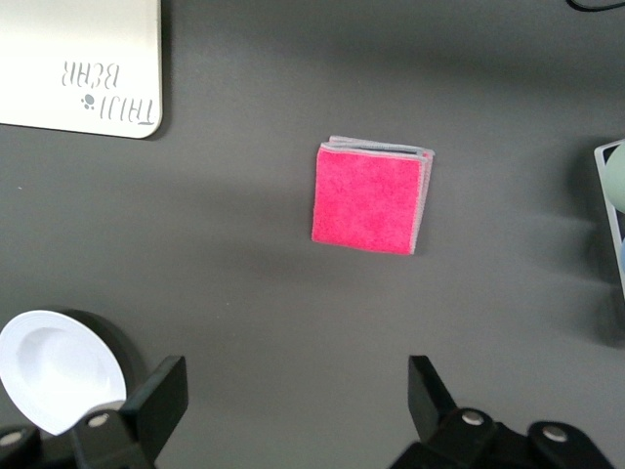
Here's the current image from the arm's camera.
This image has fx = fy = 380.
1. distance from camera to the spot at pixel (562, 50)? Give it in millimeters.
369 millimetres.
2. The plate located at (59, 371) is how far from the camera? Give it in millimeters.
594 millimetres.
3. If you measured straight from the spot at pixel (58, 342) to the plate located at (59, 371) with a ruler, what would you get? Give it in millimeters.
55 millimetres.
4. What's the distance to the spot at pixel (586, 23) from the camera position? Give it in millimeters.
361 millimetres.
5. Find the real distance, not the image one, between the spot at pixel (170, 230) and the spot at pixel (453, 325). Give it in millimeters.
382 millimetres.
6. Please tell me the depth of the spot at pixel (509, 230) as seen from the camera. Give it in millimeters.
420 millimetres.
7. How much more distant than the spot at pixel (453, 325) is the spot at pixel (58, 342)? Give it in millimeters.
119 millimetres.
